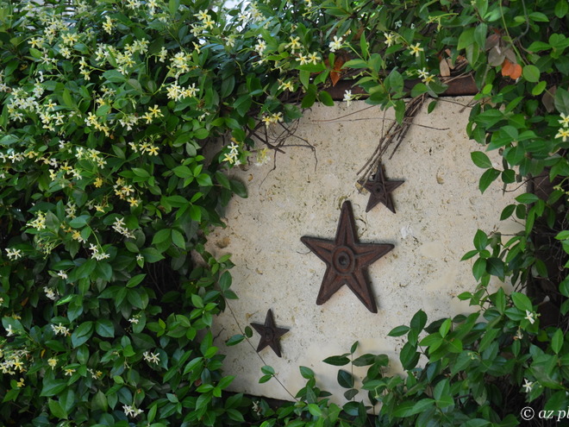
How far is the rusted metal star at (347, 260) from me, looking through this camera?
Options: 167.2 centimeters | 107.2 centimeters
167.2 centimeters
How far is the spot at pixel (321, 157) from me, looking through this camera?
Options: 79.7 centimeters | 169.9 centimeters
169.9 centimeters
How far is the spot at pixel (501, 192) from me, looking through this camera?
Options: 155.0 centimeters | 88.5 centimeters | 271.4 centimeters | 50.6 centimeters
155.0 centimeters
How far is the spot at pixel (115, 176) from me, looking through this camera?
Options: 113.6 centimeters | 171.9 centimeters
171.9 centimeters
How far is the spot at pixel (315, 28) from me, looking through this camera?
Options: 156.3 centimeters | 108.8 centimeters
156.3 centimeters
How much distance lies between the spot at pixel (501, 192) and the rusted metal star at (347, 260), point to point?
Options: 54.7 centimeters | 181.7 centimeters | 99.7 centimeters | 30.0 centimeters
30.0 centimeters
